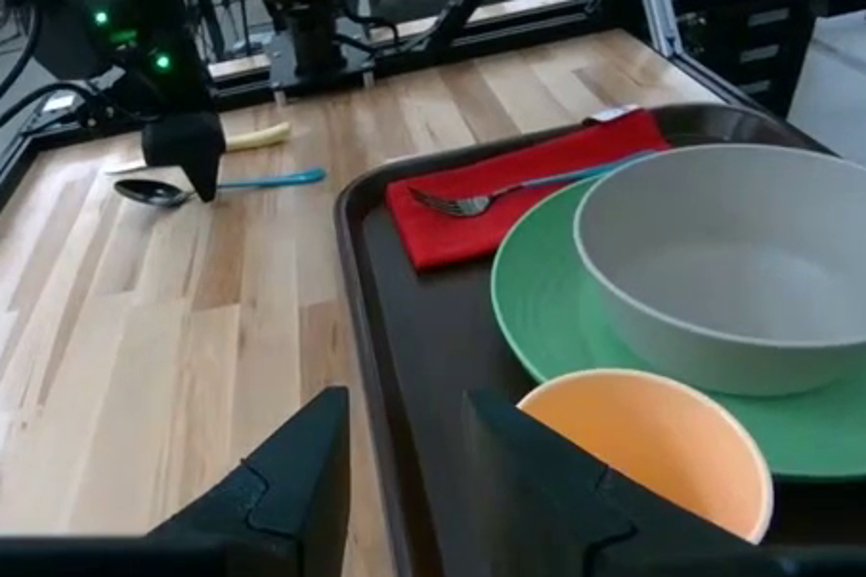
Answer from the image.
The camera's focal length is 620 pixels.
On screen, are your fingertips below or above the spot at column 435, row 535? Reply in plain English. The fingertips appear above the spot at column 435, row 535 in the picture.
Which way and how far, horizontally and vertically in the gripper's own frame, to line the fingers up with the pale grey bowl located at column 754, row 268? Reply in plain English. The in-plane displacement from the gripper axis to the pale grey bowl located at column 754, row 268 amounts to 231 mm right and 47 mm down.
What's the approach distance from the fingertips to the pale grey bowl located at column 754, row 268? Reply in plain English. The gripper's remaining advance to be level with the pale grey bowl located at column 754, row 268 is 267 mm.
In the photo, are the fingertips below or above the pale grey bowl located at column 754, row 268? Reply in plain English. In the photo, the fingertips are below the pale grey bowl located at column 754, row 268.
